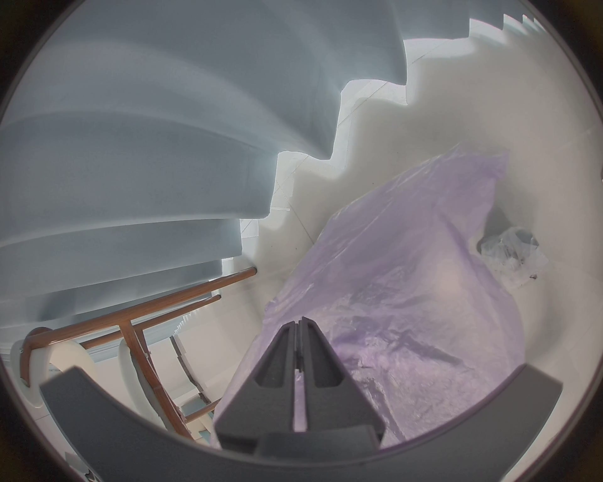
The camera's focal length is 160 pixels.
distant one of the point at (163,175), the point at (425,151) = point at (425,151)
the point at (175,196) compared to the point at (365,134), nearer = point at (175,196)
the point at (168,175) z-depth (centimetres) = 18.7
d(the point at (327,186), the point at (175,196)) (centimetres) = 29.1
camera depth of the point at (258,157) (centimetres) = 31.0
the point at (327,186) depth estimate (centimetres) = 34.3
